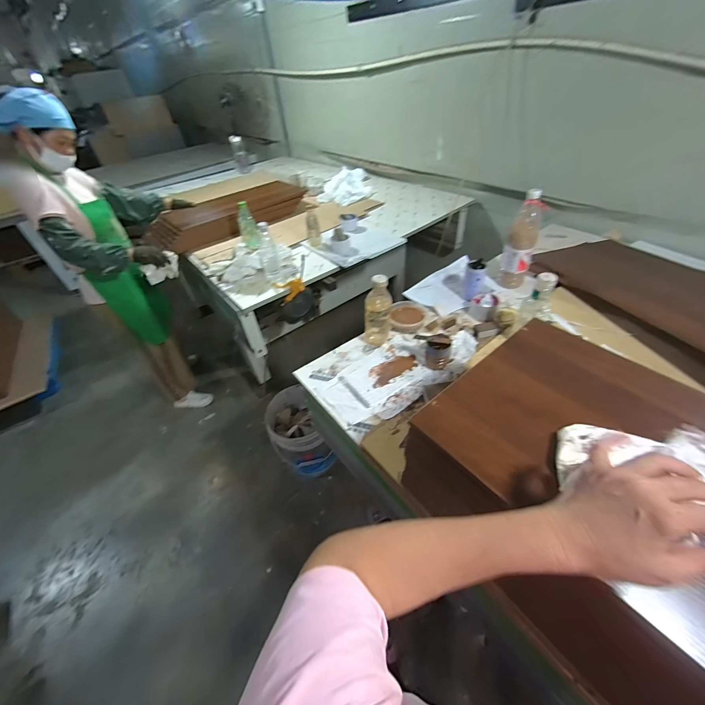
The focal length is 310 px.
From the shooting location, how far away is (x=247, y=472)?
4.932ft

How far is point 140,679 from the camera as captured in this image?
1.105 meters

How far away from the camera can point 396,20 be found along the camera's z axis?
1554 millimetres

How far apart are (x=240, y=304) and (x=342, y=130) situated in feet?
6.127

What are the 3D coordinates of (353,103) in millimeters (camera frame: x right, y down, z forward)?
(6, -1636, 2063)

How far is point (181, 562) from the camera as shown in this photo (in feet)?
4.351

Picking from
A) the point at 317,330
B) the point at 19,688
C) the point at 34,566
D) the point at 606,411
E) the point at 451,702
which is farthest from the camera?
the point at 317,330

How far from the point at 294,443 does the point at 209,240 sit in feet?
3.471

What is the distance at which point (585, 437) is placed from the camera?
396mm

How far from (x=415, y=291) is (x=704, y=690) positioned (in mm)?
991

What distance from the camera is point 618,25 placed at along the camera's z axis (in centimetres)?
101.3

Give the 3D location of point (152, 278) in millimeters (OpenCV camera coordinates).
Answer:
(-853, -317, 1341)

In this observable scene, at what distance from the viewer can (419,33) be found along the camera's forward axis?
1.516 meters

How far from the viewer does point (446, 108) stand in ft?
5.198

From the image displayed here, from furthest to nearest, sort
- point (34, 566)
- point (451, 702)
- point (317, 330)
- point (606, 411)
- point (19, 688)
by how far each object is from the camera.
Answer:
1. point (317, 330)
2. point (34, 566)
3. point (19, 688)
4. point (451, 702)
5. point (606, 411)

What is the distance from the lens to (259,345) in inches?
49.73

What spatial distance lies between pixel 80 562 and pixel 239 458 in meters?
0.748

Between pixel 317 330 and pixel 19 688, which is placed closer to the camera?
pixel 19 688

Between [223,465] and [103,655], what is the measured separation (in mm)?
730

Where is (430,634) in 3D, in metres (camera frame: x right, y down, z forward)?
(0.270, 0.976, 1.088)

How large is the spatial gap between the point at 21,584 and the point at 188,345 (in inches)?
56.87

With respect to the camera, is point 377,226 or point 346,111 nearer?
point 377,226

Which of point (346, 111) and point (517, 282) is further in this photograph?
point (346, 111)
